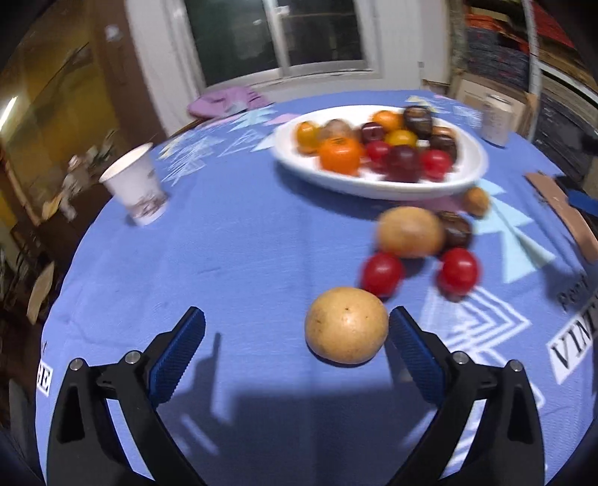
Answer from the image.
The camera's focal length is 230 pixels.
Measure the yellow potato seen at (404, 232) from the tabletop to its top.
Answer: 0.043 m.
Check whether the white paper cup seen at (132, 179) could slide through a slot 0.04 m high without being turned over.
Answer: Nope.
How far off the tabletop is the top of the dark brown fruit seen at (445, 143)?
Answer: 0.046 m.
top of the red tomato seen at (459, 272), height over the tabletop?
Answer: 0.026 m.
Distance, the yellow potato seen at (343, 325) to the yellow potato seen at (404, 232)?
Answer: 0.063 m.
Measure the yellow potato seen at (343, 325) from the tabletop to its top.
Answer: 0.030 m.
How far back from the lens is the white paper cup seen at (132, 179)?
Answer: 0.203 m.
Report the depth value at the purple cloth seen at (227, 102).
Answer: 0.892 m.
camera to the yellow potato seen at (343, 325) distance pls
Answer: 0.101 m.
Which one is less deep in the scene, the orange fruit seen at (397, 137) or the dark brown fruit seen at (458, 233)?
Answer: The dark brown fruit.
